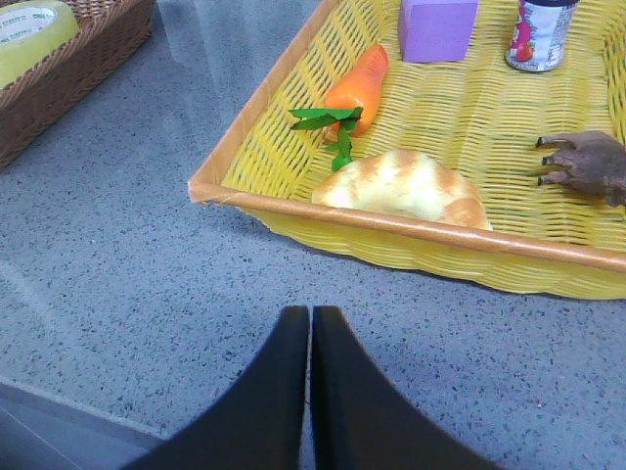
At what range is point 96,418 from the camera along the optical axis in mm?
263

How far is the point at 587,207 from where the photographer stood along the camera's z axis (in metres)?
0.322

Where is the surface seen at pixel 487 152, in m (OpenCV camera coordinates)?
(0.137, -0.055, 0.374)

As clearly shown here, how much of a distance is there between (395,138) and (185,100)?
0.208 metres

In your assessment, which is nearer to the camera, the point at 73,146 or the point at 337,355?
the point at 337,355

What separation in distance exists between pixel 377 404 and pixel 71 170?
398 millimetres

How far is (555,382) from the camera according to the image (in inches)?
10.04

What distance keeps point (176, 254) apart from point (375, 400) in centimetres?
28.1

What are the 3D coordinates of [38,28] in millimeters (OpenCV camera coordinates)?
(-267, -192, 478)

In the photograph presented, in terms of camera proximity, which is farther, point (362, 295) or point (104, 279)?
point (104, 279)

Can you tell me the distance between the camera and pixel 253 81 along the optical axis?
1.570 ft

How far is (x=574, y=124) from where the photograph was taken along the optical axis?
1.263 feet

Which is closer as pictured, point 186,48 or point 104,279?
point 104,279

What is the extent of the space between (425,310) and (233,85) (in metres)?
0.303

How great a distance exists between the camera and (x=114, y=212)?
36.7 cm

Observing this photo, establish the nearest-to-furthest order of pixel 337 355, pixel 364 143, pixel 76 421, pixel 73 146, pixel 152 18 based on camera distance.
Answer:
pixel 337 355, pixel 76 421, pixel 364 143, pixel 73 146, pixel 152 18

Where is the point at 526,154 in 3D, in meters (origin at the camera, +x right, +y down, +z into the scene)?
(0.164, -0.053, 0.368)

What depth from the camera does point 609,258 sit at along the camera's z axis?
0.212 metres

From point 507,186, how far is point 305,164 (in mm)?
146

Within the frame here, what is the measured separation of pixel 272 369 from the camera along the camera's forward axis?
83 millimetres

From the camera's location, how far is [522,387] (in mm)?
255

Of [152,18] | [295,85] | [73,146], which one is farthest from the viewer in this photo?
[152,18]
